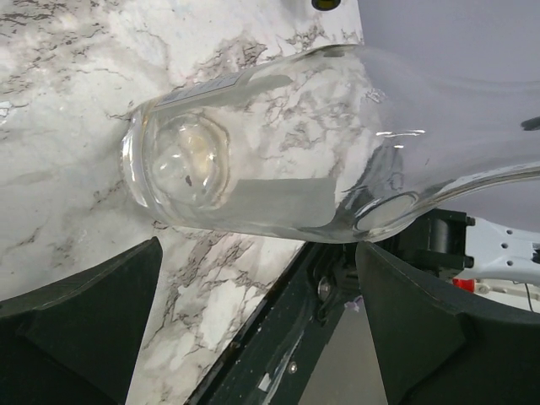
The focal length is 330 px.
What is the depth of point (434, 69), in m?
0.561
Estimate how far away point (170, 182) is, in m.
0.155
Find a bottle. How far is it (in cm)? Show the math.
Location: (331, 143)
Endpoints: (330, 45), (330, 242)
Size in pixels = 242 - 45 = 197 px
True size ≈ 8.0 cm
Distance from the camera = focal length · true size / size in pixels = 330 · 8.0 / 197 = 13.4 cm
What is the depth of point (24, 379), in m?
0.069
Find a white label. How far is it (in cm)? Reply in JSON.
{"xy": [225, 80], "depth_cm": 14.9}
